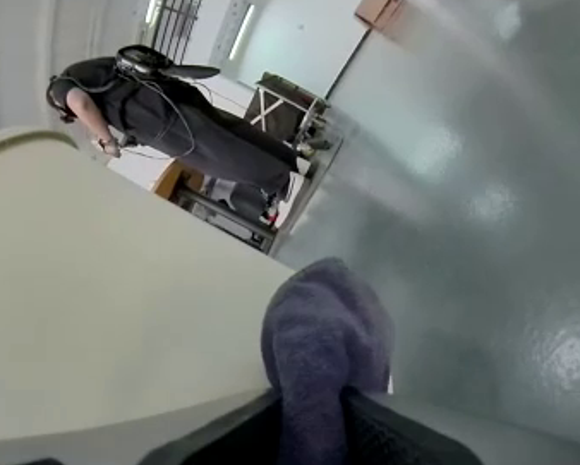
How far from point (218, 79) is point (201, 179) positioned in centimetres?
195.3

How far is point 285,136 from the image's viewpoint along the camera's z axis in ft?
8.743

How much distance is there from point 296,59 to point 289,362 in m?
5.961

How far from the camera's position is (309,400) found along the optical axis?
88mm

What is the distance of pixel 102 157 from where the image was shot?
6456 millimetres

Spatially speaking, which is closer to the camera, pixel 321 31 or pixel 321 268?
pixel 321 268

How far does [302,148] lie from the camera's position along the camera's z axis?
1872 mm

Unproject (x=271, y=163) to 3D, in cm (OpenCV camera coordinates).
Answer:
(-9.2, -34.5, 129.0)

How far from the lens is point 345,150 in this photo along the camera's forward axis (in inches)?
34.82

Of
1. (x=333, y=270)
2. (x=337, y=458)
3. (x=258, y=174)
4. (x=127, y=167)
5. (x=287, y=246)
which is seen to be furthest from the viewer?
(x=127, y=167)

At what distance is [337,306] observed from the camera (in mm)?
110

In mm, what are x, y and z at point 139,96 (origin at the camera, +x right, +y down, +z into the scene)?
(-764, -698, 1168)

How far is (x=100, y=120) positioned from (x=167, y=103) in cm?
39.6

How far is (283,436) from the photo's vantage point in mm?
85

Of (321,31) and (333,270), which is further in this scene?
(321,31)

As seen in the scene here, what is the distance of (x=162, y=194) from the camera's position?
56.99 inches

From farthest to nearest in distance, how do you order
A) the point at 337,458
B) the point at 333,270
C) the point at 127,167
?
the point at 127,167
the point at 333,270
the point at 337,458

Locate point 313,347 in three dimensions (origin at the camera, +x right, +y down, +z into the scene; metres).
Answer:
(0.009, 0.046, 0.098)

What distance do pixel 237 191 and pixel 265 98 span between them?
3.322ft

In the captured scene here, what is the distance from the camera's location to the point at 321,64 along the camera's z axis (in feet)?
15.838

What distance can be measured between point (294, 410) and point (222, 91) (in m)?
3.829

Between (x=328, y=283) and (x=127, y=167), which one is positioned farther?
(x=127, y=167)

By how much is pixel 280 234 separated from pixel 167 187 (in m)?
0.732
